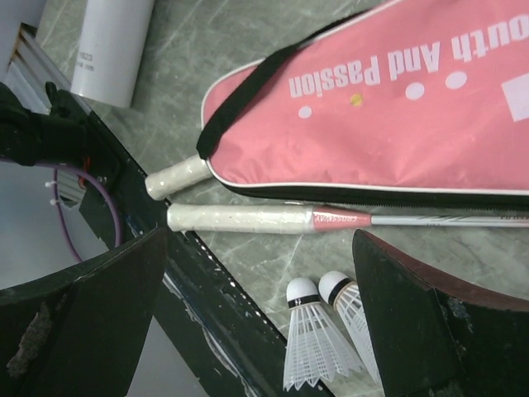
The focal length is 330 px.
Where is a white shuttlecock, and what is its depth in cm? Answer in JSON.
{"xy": [320, 353], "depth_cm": 23.0}
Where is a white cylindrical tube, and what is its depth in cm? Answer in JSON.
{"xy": [116, 24], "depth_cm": 34.2}
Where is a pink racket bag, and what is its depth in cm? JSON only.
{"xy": [397, 107], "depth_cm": 21.7}
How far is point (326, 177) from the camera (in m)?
0.233
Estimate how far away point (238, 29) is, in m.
0.322
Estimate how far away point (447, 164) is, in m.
0.196
